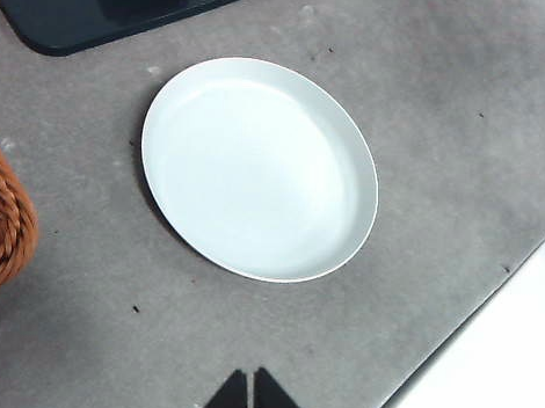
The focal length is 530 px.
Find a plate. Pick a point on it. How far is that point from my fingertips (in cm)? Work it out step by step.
Where the fingertips would meet: pixel (255, 384), depth ≈ 12.3 cm
Plate: pixel (260, 166), depth ≈ 40.7 cm
Forward = object depth - fingertip depth = 40.7 - 12.3 = 28.4 cm
Right of the fingertips ≈ 0.6 cm
Down from the fingertips ≈ -10.1 cm
Straight-line distance = √(forward² + right² + down²) = √(28.4² + 0.6² + (-10.1)²) = 30.1 cm
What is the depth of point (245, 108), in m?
0.42
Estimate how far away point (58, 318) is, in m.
0.32
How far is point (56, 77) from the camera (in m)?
0.38
